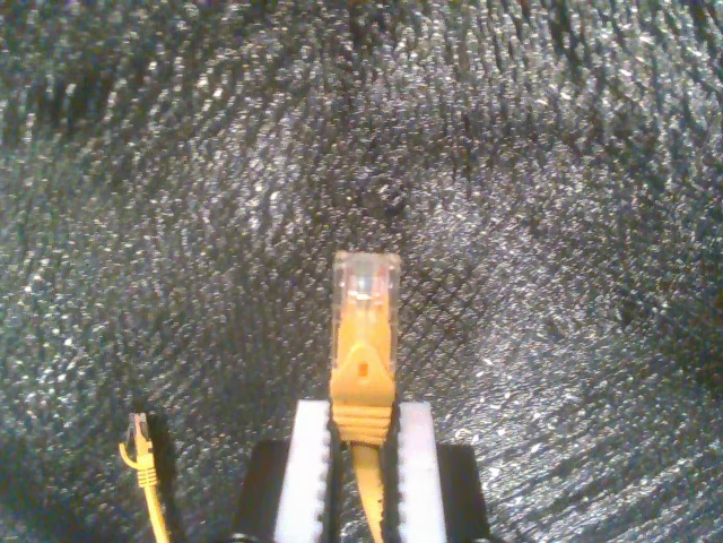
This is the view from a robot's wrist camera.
Q: Give the depth of the point at x=129, y=33 relative to the camera. In centimetres, please. A rough figure will do.
A: Roughly 37 cm.
Q: For the log: distance between the point at x=129, y=33 and the point at x=617, y=423? In centimetres, please. A rough figure will do.
A: Best guess: 32 cm.
Q: Estimate the distance from the camera to the point at x=517, y=454. In centimetres, please. A rough figure will do.
A: 36 cm from the camera.
Q: What's the range from the camera to the point at x=580, y=481? In centimetres, please. A rough figure will do.
A: Maybe 35 cm.
Q: the depth at the point at x=306, y=97? In centimetres, please. A rough figure will do.
A: 36 cm from the camera.
